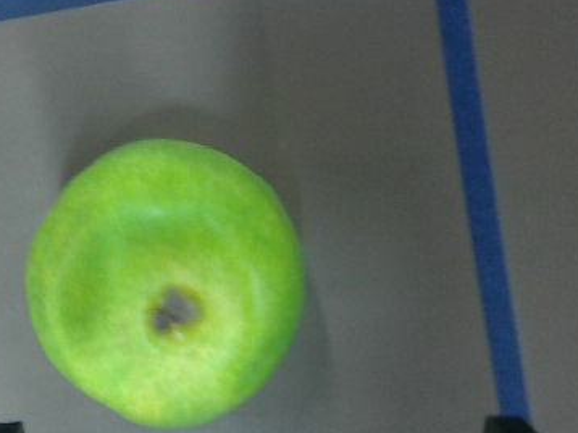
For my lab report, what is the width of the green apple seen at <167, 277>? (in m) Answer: 0.073 m
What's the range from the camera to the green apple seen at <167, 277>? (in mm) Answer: 188 mm
